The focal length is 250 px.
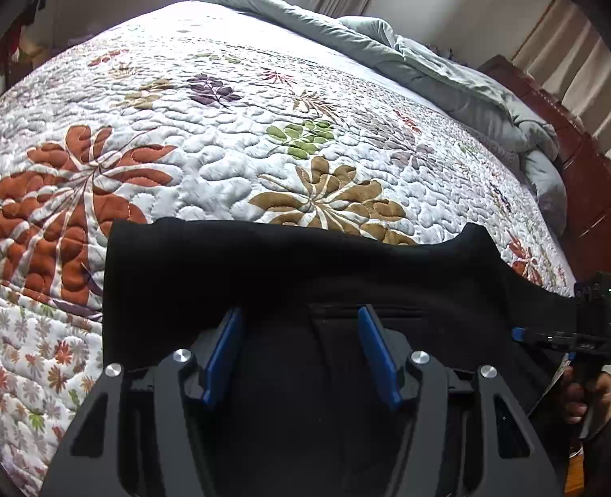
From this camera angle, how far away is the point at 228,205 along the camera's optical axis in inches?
6.09

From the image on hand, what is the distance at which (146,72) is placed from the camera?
0.710 ft

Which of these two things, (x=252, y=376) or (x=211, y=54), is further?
(x=211, y=54)

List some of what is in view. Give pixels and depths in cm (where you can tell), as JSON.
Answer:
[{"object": "dark wooden headboard", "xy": [589, 195]}, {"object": "white floral quilt", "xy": [220, 127], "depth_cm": 19.7}, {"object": "bunched grey-green duvet", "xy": [441, 75], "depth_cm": 65.3}]

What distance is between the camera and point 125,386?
0.051 m

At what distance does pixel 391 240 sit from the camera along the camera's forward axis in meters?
0.204

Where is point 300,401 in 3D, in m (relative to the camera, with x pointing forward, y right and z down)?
(0.094, -0.002, 0.067)

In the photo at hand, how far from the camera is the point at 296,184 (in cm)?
19.3

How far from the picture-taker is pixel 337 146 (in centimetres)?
25.6

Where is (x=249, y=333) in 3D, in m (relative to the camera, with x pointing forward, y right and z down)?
(0.110, -0.026, 0.040)

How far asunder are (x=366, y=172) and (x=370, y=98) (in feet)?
1.038

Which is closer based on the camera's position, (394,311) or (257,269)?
(257,269)

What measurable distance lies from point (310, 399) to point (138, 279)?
0.093 meters

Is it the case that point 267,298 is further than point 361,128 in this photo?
No

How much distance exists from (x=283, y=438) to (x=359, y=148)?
0.930 ft

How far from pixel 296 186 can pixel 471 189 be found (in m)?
0.346

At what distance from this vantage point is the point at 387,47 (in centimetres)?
70.0

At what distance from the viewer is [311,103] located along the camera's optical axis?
29.9 centimetres
